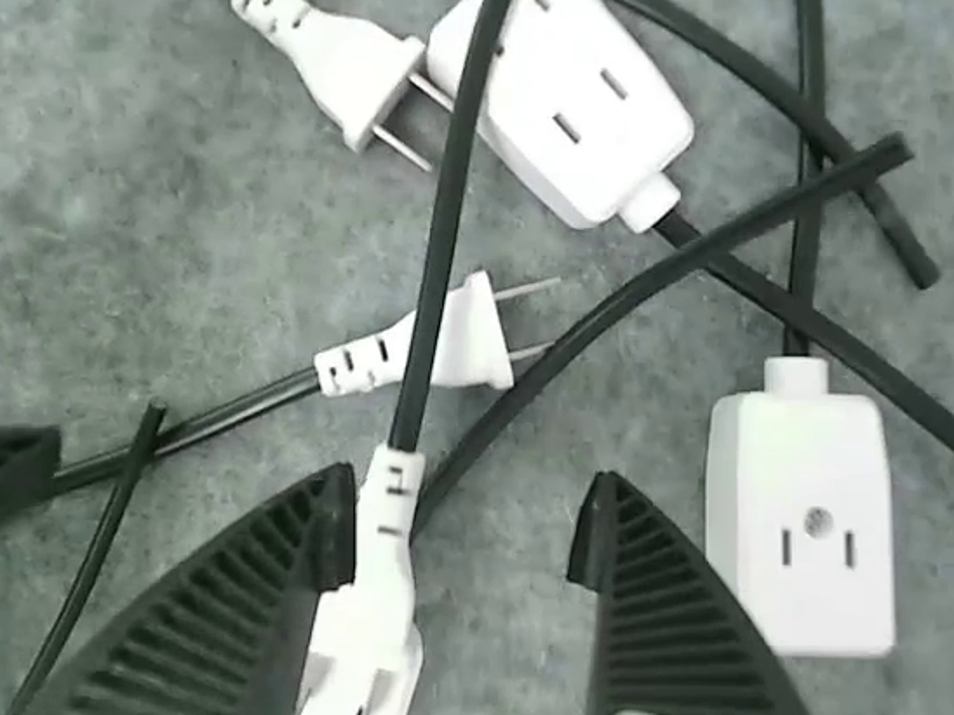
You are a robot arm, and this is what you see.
1. If the white outlet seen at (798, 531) were knocked straight sideways toward the farther of the photo's left and right edges, which edge would it head for, left or right?
left
2. Splitting the photo down the middle, which half would be wrong to throw away if the white outlet is needed, left or right?
right
3. If rows were numbered upward starting from the bottom edge, which of the white outlet or the white two-prong plug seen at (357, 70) would be in a higher-numbered row?
the white two-prong plug
